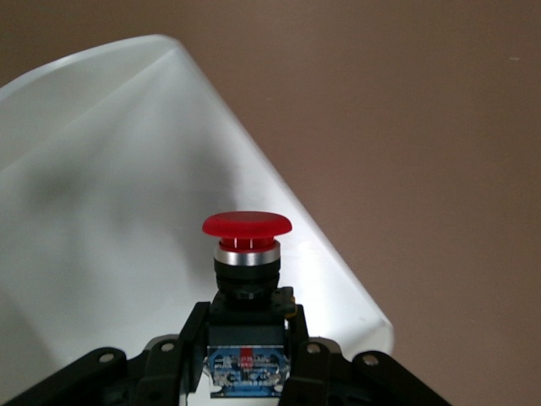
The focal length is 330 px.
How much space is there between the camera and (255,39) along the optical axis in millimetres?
261

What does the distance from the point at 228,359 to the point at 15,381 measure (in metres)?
0.185

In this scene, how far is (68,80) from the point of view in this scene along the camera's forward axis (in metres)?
0.187

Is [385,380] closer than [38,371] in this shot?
Yes

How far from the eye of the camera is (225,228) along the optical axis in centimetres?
13.3

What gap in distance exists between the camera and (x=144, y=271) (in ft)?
0.747

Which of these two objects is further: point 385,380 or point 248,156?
point 248,156

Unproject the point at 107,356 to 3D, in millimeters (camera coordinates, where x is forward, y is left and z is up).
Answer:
(110, 56, -52)

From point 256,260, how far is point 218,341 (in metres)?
0.037

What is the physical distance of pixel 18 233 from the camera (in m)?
0.220

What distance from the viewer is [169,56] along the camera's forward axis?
0.222 meters

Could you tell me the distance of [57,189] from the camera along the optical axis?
22.2cm

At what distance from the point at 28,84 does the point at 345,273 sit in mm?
226

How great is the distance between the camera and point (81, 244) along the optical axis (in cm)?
22.4

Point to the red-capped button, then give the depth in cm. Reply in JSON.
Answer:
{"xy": [248, 254], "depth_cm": 13.2}

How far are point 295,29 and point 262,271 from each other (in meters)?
0.219

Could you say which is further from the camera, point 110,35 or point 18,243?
point 110,35

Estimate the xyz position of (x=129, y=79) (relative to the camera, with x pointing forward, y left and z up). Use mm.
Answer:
(220, 97, 84)
